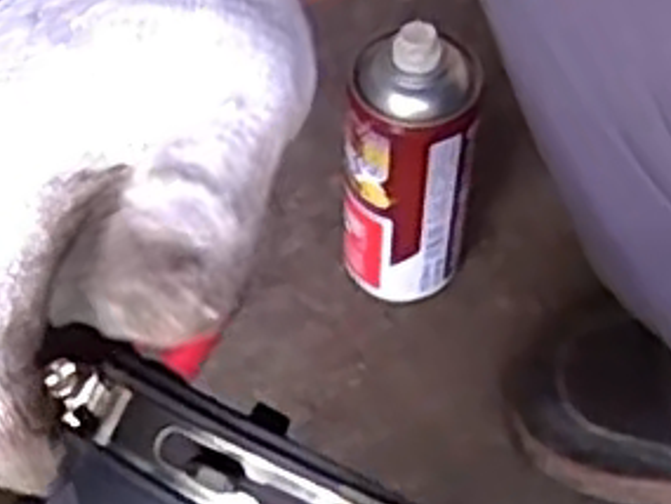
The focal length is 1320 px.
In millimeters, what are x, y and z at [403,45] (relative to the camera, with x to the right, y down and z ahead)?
(31, -93, 594)

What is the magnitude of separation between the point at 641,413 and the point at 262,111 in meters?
0.41

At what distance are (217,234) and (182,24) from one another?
52 mm

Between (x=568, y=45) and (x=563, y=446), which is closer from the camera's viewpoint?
(x=568, y=45)

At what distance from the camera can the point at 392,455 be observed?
2.235 feet

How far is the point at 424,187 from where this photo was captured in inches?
25.27

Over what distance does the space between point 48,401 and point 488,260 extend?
497mm

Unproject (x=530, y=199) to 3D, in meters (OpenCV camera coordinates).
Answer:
(0.112, -0.031, 0.762)

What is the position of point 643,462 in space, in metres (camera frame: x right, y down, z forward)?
(0.146, 0.099, 0.630)

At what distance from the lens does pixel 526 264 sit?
745 millimetres

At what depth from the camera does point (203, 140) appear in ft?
0.88

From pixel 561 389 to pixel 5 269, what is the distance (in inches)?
16.83

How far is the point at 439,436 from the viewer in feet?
2.25

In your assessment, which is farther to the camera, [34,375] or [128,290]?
[34,375]

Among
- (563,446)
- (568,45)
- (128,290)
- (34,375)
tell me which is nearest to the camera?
(128,290)

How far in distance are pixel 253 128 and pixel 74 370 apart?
0.06 metres

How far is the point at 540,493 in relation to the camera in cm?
66.7

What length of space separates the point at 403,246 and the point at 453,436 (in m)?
0.10

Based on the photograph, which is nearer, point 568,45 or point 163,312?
point 163,312

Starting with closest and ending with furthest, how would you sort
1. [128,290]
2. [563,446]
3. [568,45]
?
[128,290] → [568,45] → [563,446]

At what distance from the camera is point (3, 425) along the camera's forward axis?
0.27m

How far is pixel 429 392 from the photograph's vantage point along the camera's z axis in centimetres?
70.2

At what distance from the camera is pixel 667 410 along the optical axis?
0.63m
